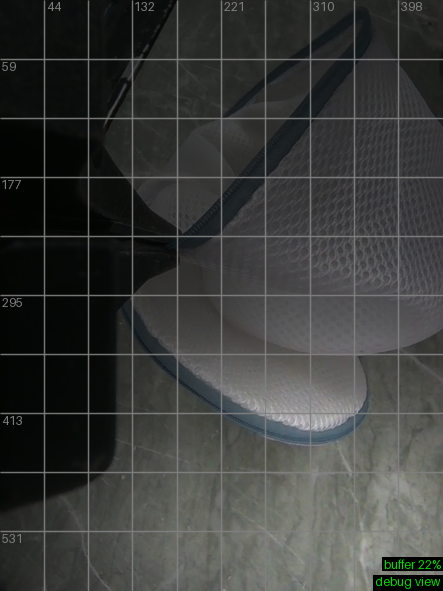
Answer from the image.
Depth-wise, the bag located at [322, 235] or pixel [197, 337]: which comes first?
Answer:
The bag located at [322, 235].
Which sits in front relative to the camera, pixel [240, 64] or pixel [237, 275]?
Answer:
Pixel [237, 275].
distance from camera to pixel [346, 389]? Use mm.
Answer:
196 mm.
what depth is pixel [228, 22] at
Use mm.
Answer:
376 mm.
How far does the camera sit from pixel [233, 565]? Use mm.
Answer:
245 mm.
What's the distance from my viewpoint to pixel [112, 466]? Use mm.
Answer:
268 mm.
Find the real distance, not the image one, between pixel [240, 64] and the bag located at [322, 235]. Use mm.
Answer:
301 mm.
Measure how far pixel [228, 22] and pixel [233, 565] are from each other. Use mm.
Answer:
449 mm.
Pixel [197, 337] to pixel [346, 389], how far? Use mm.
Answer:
80 mm.
